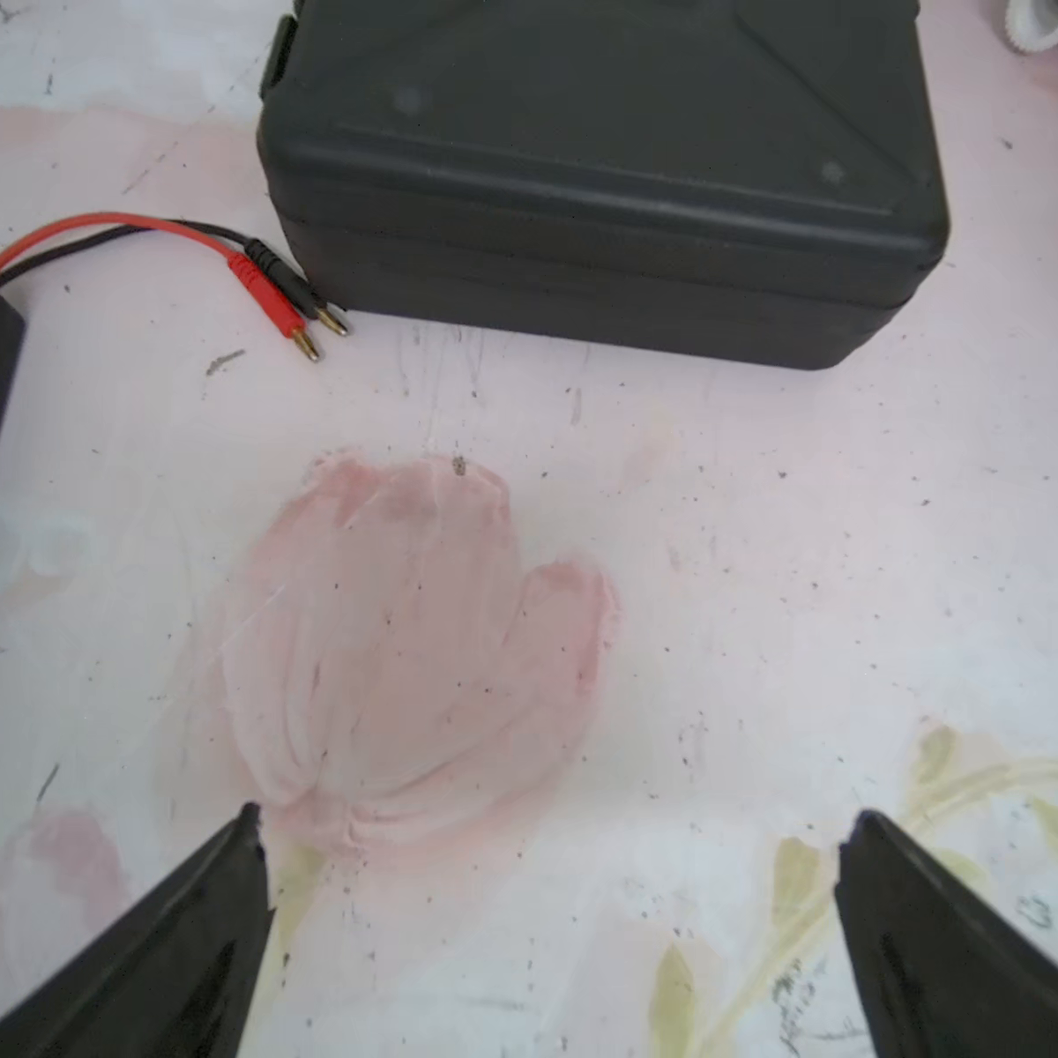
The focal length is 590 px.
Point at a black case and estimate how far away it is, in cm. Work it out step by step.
Location: (659, 174)
Edges: (268, 184), (942, 184)
Span in pixels = 942 - 268 = 674 px
Physical span ≈ 17.8 cm
Depth = focal length × physical span / span in pixels = 590 × 17.8 / 674 = 15.6 cm
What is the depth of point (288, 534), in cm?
17.7
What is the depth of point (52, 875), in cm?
14.6
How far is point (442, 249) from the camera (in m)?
0.16
